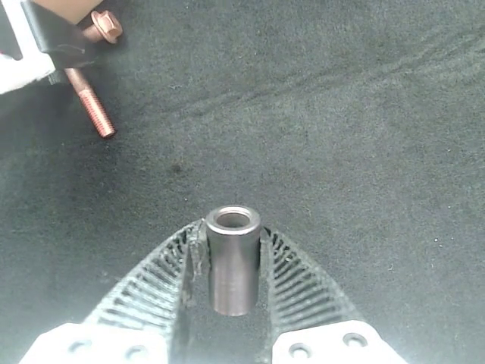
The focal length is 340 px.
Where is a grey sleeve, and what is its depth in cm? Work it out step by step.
Pixel: (231, 262)
Opposite edges: (233, 205), (233, 315)
Size in the image = 315 - 205 = 110 px
Physical size ~ 4.1 cm
Depth = focal length * physical size / size in the image = 340 * 4.1 / 110 = 12.7 cm
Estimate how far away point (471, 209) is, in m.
0.19
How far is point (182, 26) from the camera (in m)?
0.22
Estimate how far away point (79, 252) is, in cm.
22.8
